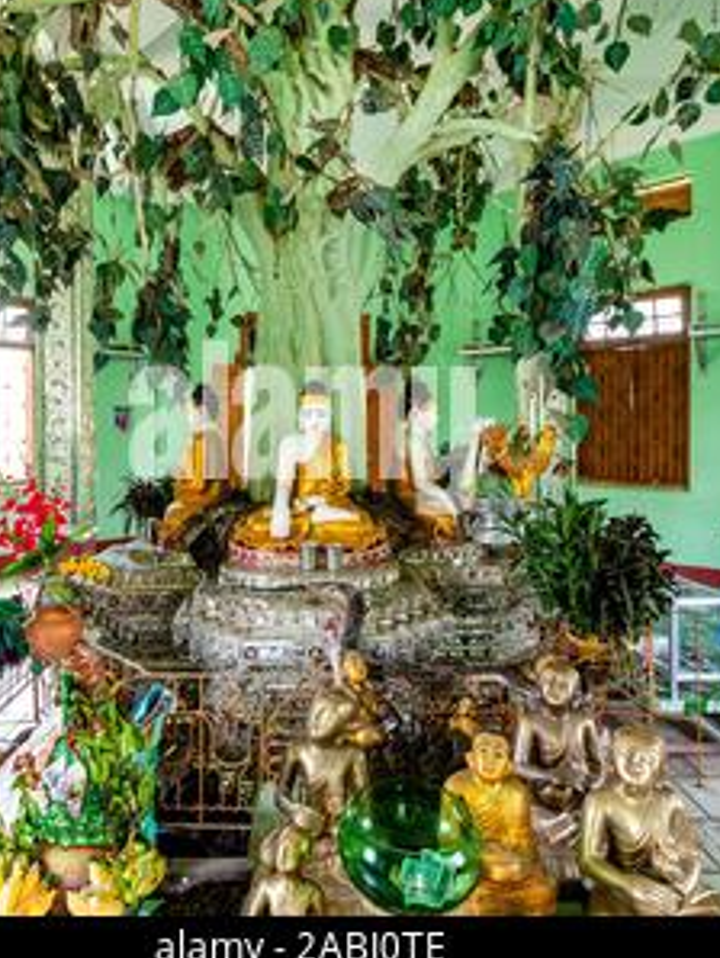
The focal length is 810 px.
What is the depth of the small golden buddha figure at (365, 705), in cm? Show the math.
Opposite edges: (353, 649), (371, 749)
True span: about 21.4 cm
Span in the image = sqrt((371 - 353)^2 + (749 - 649)^2) = 102 px
Depth = focal length * true span / span in the image = 810 * 21.4 / 102 = 169.9 cm
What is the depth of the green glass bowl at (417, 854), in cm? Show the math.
Opposite edges: (336, 846), (480, 846)
True span: about 22.9 cm
Span in the image = 480 - 336 = 144 px
Depth = focal length * true span / span in the image = 810 * 22.9 / 144 = 128.8 cm
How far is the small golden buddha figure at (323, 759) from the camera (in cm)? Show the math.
Opposite edges: (354, 700), (293, 818)
True span: about 27.0 cm
Span in the image = sqrt((354 - 293)^2 + (818 - 700)^2) = 133 px
Depth = focal length * true span / span in the image = 810 * 27.0 / 133 = 164.4 cm
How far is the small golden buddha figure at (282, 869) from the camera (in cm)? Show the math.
Opposite edges: (287, 823), (286, 916)
True span: about 14.6 cm
Span in the image = sqrt((287 - 286)^2 + (916 - 823)^2) = 93 px
Depth = focal length * true span / span in the image = 810 * 14.6 / 93 = 127.2 cm
